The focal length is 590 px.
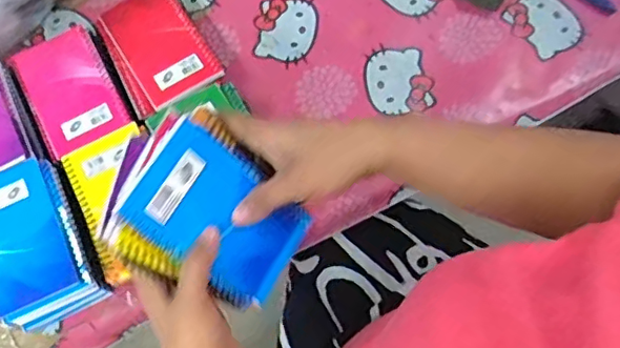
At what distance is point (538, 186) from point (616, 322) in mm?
182

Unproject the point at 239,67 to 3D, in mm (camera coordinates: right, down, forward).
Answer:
(-82, -120, 652)

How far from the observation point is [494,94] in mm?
653

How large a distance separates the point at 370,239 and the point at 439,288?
0.30 metres

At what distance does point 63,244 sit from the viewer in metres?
0.53

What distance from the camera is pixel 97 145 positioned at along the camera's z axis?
0.57 meters

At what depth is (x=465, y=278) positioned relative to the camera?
0.34m

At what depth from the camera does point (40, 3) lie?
61.5cm

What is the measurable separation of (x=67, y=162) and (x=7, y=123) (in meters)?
0.07

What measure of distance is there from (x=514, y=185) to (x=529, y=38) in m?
0.30

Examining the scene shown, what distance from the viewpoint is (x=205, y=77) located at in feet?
1.96

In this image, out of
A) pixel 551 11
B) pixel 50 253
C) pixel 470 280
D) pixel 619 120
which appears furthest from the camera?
pixel 619 120

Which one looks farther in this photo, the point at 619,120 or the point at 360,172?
the point at 619,120

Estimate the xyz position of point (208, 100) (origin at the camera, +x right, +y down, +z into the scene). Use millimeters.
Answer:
(-104, -75, 583)

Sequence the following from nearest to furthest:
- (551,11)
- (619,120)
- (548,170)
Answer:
(548,170) → (551,11) → (619,120)

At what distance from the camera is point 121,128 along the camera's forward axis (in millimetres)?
573

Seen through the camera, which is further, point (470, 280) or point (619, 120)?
point (619, 120)

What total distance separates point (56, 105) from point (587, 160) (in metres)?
0.48

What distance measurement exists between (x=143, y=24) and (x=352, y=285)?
14.35 inches

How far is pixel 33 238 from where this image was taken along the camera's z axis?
527mm

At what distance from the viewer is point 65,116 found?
1.893ft

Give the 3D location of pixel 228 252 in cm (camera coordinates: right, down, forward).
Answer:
(-6.2, 5.8, 43.4)

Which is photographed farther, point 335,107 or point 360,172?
point 335,107
